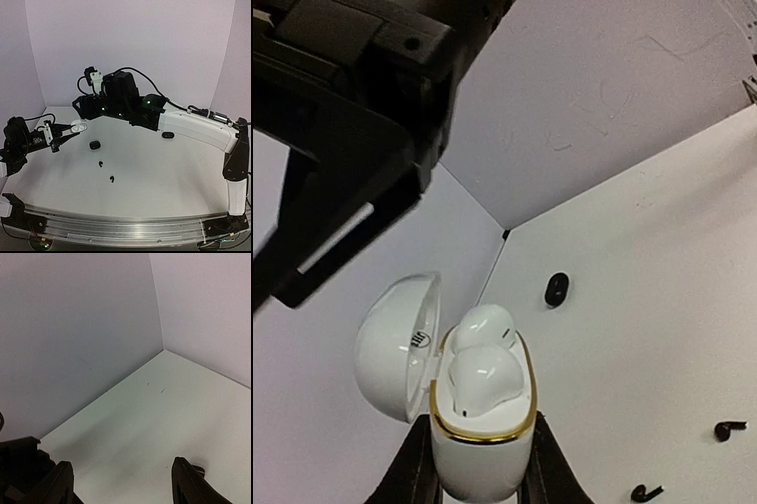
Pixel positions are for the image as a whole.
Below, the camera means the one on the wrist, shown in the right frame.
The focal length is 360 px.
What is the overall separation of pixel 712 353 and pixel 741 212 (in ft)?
0.716

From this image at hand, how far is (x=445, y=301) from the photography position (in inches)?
31.57

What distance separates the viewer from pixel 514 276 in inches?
31.00

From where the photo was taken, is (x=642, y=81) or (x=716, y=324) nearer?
(x=716, y=324)

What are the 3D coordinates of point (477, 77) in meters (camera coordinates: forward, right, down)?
(0.759, -0.060, -0.402)

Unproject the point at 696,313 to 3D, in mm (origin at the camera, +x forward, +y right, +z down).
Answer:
(386, 232, 74)

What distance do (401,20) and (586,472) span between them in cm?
41.4

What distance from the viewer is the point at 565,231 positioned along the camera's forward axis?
0.770m

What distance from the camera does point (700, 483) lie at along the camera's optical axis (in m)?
0.242

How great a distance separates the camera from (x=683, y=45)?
572mm

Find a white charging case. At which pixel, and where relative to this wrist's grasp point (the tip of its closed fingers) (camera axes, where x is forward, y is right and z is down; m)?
(478, 462), offset (-0.033, 0.003, -0.011)

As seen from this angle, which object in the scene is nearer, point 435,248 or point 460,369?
point 460,369

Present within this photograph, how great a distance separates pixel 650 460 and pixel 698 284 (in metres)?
0.226

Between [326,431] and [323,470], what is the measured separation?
0.233ft

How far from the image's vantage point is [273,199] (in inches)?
22.42

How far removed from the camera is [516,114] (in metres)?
0.794

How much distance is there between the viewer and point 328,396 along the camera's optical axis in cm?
53.2
